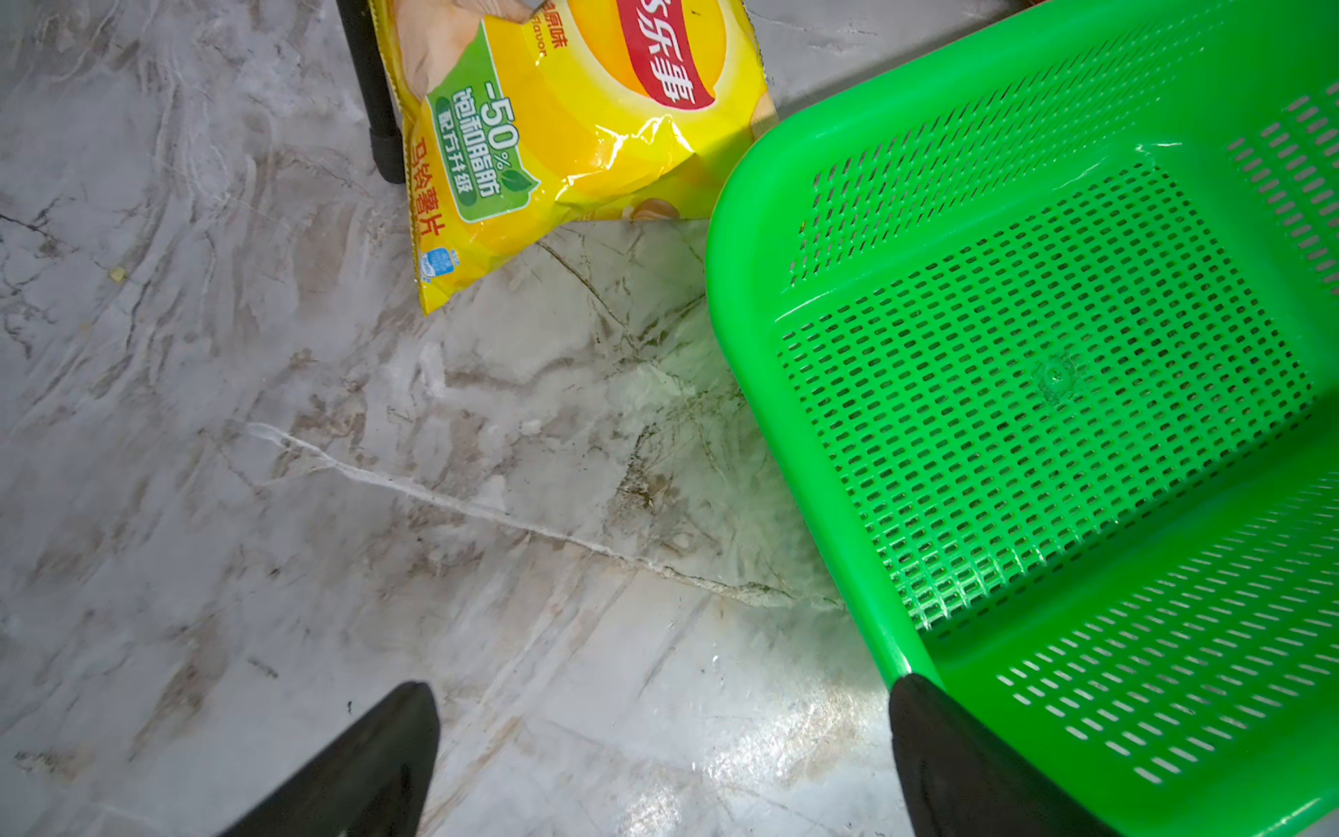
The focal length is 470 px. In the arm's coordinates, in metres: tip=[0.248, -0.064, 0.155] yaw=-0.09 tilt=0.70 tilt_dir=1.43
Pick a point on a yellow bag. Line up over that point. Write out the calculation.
Yellow bag: pixel (580, 109)
Spot straight below the gripper: (648, 611)
Error right in the picture ≈ -0.030 m
Error up in the picture ≈ 0.192 m
Picture right, in the arm's axes = (cos(yaw), sin(yaw)) = (cos(-0.09), sin(-0.09)) = (0.996, -0.090)
Picture up, in the arm's axes = (-sin(yaw), cos(yaw)) = (0.090, 0.996)
Move = error right × picture right + error up × picture up = -0.030 × (0.996, -0.090) + 0.192 × (0.090, 0.996) = (-0.013, 0.194) m
Goal = tip + move = (0.248, -0.064) + (-0.013, 0.194) = (0.235, 0.130) m
Length of the move = √((-0.013)² + 0.194²) = 0.194 m
Lined up to begin with (within 0.02 m)? 0.194 ≥ 0.02, so no
